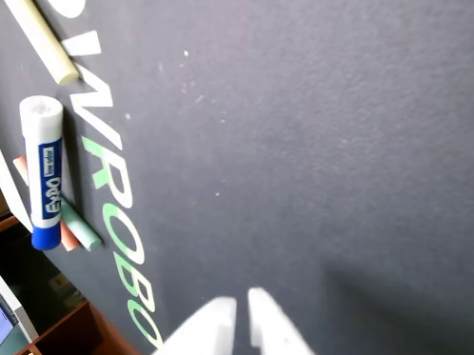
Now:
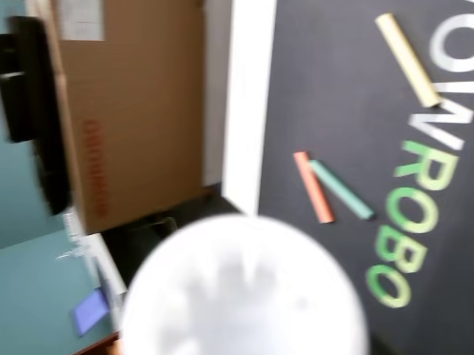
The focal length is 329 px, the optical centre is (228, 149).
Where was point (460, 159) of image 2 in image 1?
[126, 162]
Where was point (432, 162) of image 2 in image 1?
[111, 167]
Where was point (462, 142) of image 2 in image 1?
[119, 136]
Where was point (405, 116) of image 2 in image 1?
[67, 98]
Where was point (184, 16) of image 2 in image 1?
out of view
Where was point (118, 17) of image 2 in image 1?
out of view
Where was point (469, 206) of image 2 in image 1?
[160, 230]
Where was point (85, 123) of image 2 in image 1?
out of view
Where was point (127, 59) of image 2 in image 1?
out of view
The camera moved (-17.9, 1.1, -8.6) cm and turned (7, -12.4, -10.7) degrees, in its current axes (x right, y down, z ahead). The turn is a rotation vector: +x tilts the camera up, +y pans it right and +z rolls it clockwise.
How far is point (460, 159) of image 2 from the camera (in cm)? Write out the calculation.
Same point in image 1: (126, 162)
Lens distortion: small
Corrected for the turn = (126, 162) rotated by (-7, 12.4, 10.7) degrees = (195, 189)
Shift in x = 195 - 460 = -265 px
Pixels from centre = 195 - 228 = -33 px
Depth = (focal length × move right - pixels from centre × move ahead) / shift = (329 × (-17.9) - (-33) × (-8.6)) / (-265) = (-5889.1 - 283.8) / (-265) = -6172.9 / (-265) = 23.3 cm
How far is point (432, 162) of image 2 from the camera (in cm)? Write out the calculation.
Same point in image 1: (111, 167)
Lens distortion: small
Corrected for the turn = (111, 167) rotated by (-7, 12.4, 10.7) degrees = (181, 191)
Shift in x = 181 - 432 = -251 px
Pixels from centre = 181 - 228 = -47 px
Depth = (focal length × move right - pixels from centre × move ahead) / shift = (329 × (-17.9) - (-47) × (-8.6)) / (-251) = (-5889.1 - 404.2) / (-251) = -6293.3 / (-251) = 25.1 cm
